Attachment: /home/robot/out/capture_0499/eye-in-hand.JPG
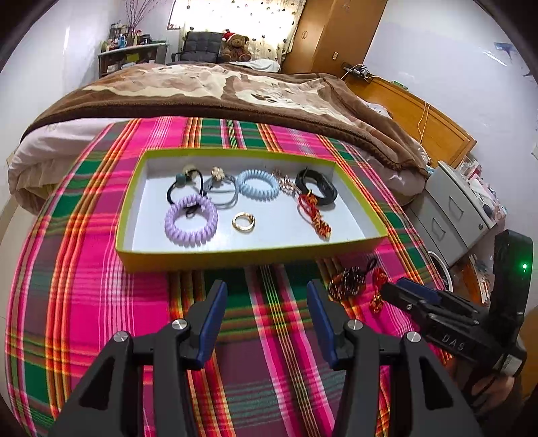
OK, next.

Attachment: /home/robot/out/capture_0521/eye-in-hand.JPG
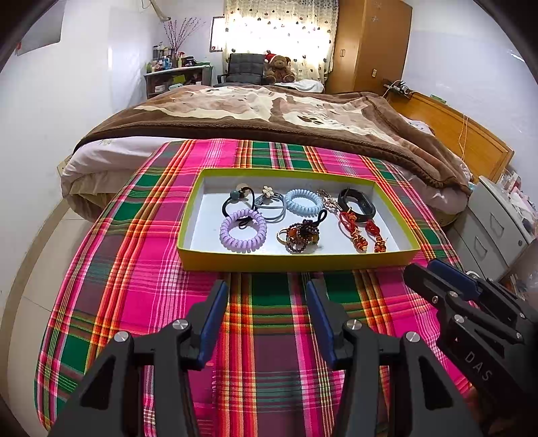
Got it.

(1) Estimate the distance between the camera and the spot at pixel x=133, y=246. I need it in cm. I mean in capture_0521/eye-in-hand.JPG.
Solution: 21.1
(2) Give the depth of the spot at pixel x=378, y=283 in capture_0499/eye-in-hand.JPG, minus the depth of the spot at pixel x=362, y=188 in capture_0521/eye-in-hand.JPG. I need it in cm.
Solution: -10.3
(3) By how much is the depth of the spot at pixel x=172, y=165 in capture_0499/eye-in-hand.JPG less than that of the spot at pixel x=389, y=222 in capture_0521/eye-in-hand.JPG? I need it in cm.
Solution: 3.9
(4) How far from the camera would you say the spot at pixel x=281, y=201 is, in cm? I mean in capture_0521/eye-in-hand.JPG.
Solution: 28.8
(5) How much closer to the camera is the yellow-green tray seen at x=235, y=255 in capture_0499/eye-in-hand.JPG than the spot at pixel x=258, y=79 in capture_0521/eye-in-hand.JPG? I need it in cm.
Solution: 173.9
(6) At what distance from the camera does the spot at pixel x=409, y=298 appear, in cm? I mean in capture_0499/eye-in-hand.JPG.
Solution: 14.5
